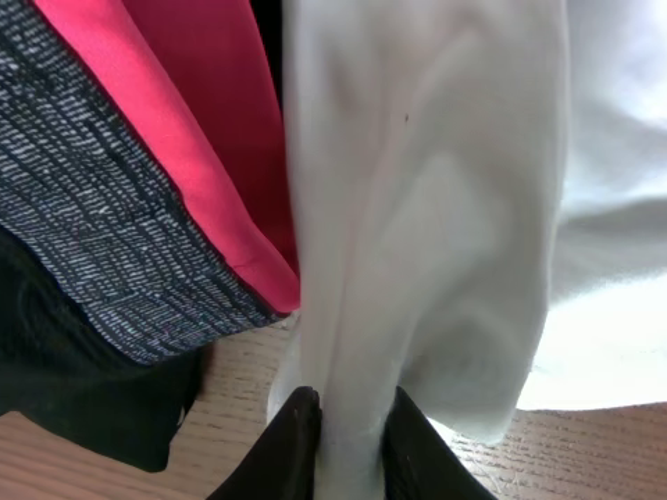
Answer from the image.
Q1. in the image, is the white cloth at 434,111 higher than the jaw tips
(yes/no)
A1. Yes.

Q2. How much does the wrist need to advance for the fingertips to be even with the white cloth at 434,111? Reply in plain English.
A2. The forward distance from the fingertips along the approach axis to the white cloth at 434,111 is 0.055 m.

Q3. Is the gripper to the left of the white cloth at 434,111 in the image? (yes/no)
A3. yes

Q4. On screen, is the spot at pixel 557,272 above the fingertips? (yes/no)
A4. Yes.

